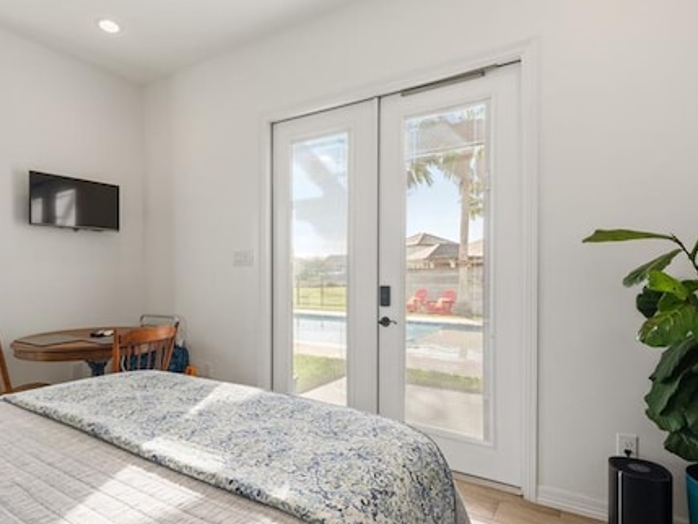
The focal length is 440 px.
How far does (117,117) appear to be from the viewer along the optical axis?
376 centimetres

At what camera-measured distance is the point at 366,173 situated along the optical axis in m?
2.83

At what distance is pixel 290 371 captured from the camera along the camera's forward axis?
123 inches

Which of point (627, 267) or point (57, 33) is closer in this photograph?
point (627, 267)

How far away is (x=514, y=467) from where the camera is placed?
7.73ft

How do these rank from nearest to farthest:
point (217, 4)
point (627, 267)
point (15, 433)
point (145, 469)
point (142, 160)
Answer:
point (145, 469), point (15, 433), point (627, 267), point (217, 4), point (142, 160)

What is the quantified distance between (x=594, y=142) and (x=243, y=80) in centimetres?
244

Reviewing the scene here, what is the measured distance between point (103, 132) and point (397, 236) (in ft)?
8.95

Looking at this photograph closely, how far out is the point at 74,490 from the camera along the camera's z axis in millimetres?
997

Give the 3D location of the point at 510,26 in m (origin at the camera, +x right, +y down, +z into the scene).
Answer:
(0.83, -1.23, 2.38)

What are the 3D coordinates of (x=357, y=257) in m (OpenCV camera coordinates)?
(0.04, -0.02, 2.85)

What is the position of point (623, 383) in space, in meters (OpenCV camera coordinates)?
(1.25, 0.56, 2.08)

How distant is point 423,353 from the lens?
104 inches

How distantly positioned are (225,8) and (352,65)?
36.8 inches

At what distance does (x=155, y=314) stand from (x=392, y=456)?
10.5ft

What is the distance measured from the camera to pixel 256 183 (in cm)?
326

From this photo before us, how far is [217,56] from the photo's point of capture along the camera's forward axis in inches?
138

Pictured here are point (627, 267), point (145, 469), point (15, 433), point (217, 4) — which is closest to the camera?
point (145, 469)

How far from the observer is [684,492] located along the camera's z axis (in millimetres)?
1989

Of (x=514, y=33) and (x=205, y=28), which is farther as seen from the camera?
(x=205, y=28)

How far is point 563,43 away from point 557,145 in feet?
1.64

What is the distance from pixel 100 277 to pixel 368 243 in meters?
2.36

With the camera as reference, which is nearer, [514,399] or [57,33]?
[514,399]
